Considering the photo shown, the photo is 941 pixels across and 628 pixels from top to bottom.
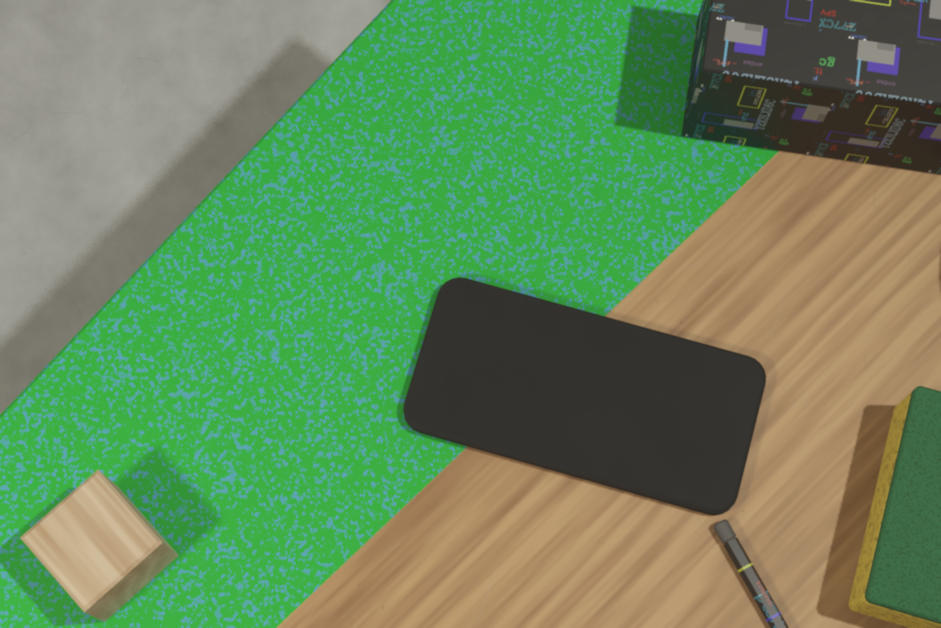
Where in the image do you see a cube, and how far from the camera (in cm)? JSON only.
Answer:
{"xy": [99, 546], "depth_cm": 69.7}

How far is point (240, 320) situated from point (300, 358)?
3.3 cm

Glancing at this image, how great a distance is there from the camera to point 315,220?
2.563ft

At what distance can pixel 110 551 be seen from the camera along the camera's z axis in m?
0.697

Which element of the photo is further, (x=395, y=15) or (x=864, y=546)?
(x=395, y=15)

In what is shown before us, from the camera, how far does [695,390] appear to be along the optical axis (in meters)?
0.749

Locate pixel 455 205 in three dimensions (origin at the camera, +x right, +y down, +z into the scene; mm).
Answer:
(-7, -51, 783)

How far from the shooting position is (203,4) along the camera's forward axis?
1533 millimetres

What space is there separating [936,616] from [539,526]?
17.1 centimetres

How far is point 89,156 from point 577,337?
0.845m

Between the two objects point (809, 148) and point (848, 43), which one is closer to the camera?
point (848, 43)

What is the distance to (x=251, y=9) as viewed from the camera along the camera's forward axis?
1.531m

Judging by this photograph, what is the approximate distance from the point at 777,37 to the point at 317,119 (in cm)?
21.9

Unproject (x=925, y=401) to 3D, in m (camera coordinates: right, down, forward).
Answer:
(0.194, 0.038, 0.716)

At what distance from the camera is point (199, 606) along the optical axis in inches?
28.82

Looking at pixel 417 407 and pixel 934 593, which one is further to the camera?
pixel 417 407

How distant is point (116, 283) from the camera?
1.459 meters

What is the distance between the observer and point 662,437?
0.743m
